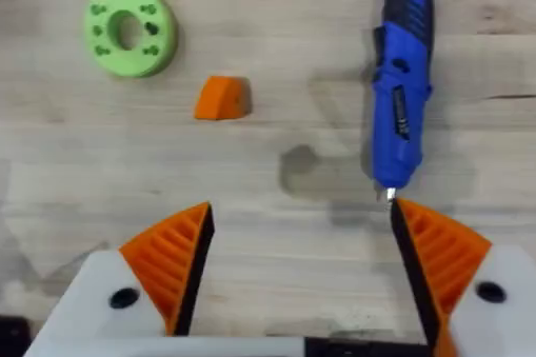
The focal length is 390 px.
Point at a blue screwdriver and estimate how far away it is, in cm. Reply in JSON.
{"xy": [404, 35], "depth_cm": 34.0}
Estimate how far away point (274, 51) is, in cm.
38.8
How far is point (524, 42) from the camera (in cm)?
36.6
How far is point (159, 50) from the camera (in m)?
0.378
